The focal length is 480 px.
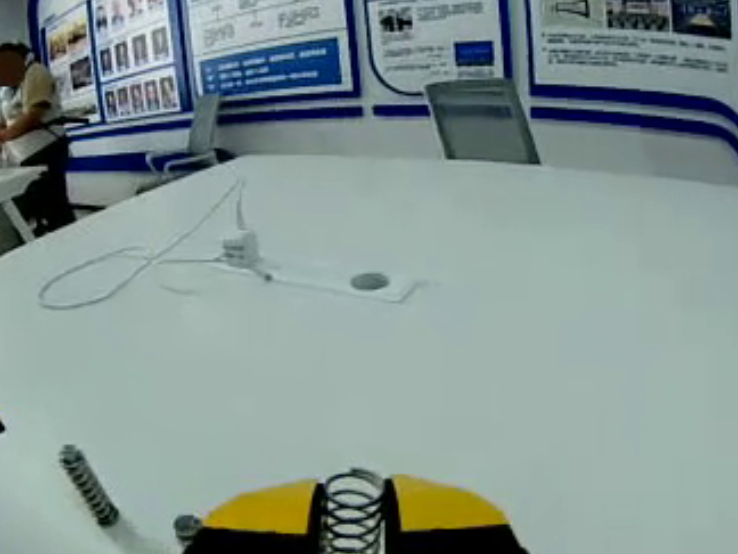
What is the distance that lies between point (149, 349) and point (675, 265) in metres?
0.57

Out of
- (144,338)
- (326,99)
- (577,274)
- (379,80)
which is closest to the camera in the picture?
(144,338)

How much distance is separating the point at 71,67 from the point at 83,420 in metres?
4.27

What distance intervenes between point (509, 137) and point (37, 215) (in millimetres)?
2320

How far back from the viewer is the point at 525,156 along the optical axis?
1547mm

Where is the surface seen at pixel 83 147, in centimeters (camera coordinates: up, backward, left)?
(115.4, -367.4, 259.1)

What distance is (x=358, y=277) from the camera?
51.5 centimetres

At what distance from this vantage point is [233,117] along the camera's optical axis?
8.968ft

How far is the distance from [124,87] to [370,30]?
2108mm

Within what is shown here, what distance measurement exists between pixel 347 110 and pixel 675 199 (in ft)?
6.35

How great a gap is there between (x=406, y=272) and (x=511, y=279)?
0.11 meters

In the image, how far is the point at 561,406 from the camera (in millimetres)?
302

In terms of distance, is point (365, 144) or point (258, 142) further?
point (258, 142)

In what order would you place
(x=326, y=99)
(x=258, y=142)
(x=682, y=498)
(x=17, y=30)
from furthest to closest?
(x=17, y=30), (x=258, y=142), (x=326, y=99), (x=682, y=498)

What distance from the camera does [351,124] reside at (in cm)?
239.7

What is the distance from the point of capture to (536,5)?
1.71 metres

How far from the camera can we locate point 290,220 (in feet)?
2.35

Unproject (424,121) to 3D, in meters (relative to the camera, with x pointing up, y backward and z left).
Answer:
(0.744, -2.214, -0.272)

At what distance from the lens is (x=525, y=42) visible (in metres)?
1.81

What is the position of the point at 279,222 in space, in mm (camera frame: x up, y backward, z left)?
(82, -712, 136)

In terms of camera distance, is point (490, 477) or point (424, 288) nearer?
point (490, 477)

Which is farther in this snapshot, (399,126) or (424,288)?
(399,126)

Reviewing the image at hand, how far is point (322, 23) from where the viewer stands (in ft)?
7.22
